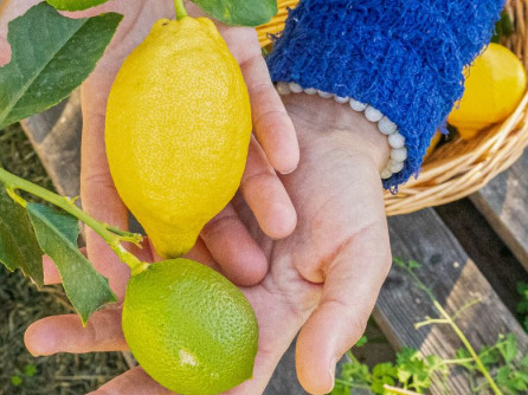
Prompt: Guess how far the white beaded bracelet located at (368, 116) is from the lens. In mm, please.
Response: Looks like 520 millimeters.

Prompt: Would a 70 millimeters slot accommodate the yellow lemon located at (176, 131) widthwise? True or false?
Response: true

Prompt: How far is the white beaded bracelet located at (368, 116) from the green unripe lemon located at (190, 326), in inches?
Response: My estimate is 7.6 inches.

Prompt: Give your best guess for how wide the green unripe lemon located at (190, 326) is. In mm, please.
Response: Just about 53 millimeters.

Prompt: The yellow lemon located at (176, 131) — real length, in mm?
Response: It measures roughly 90 millimeters.

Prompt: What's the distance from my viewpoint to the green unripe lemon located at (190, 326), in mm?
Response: About 366 millimeters.

